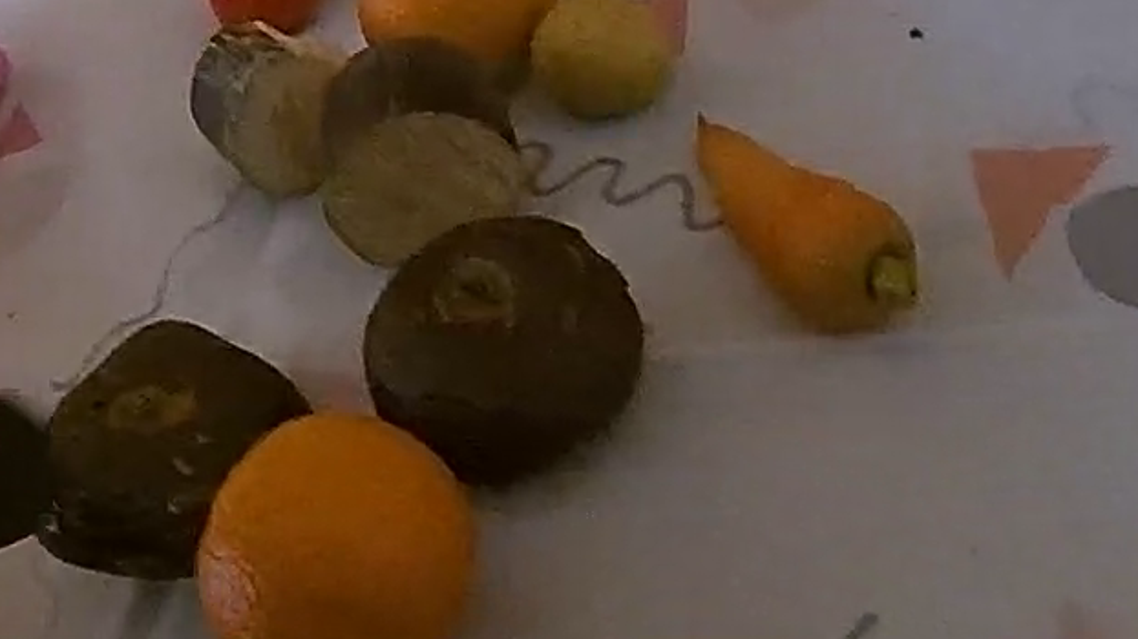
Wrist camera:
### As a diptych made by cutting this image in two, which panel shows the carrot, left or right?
Right

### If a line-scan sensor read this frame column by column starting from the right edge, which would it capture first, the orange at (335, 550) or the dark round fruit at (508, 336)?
The dark round fruit

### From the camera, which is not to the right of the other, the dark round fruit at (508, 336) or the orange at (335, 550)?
The orange

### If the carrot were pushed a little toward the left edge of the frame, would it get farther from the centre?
No

